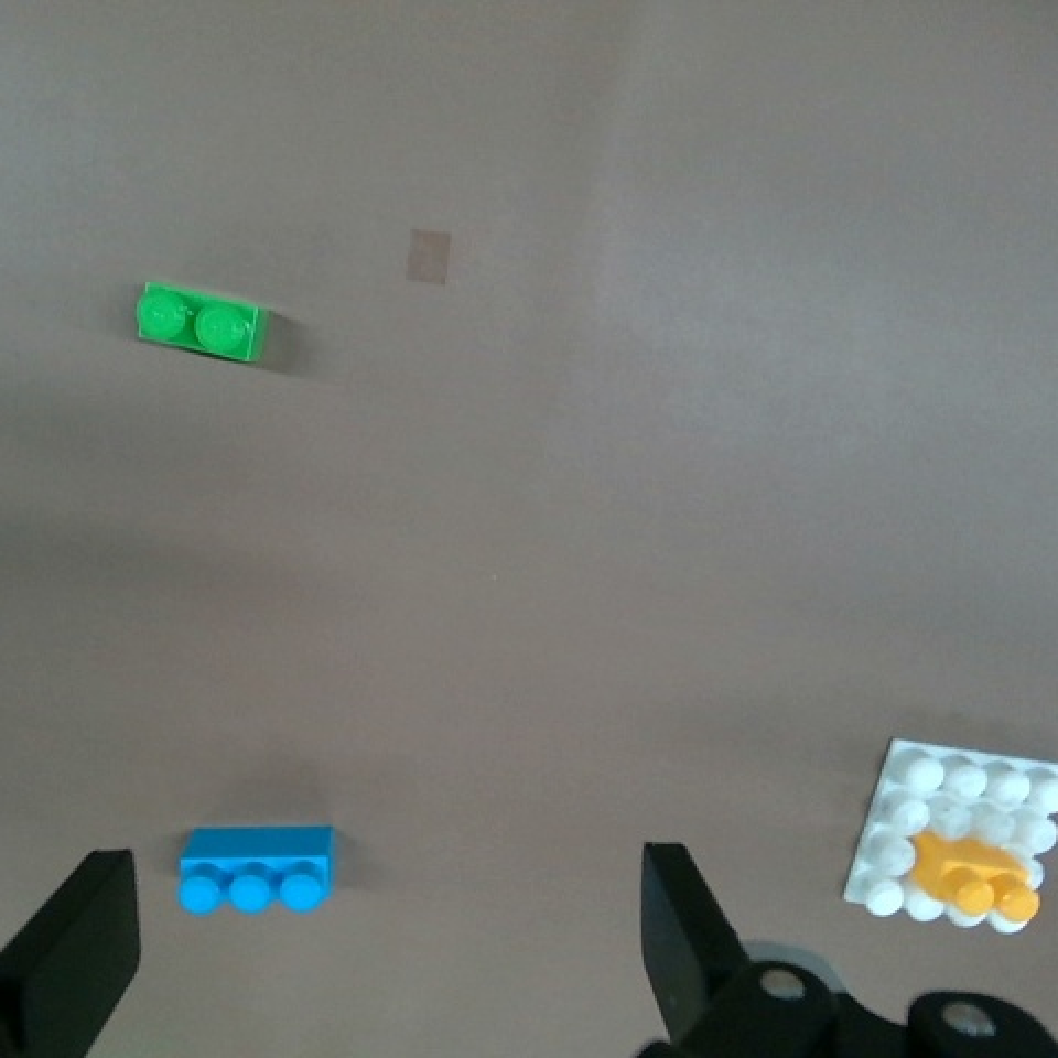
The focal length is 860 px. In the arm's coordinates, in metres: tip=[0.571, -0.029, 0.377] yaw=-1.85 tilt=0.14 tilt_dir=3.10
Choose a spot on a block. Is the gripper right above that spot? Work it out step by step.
Block: at (247, 869)
Spot straight below the gripper: (410, 500)
Gap right in the image ~ -0.109 m
Gap up in the image ~ -0.230 m
Image right, in the arm's axes = (cos(yaw), sin(yaw)) = (cos(-1.85), sin(-1.85)) = (-0.276, -0.961)
Image up, in the arm's axes = (-sin(yaw), cos(yaw)) = (0.961, -0.276)
Move = gap right * image right + gap up * image up = -0.109 * (-0.276, -0.961) + (-0.230) * (0.961, -0.276) = (-0.191, 0.168) m
Target = tip + move = (0.571, -0.029) + (-0.191, 0.168) = (0.380, 0.139) m
Distance to move = sqrt((-0.191)**2 + 0.168**2) = 0.254 m
Lined up (within 0.02 m)? 0.254 >= 0.02, so no
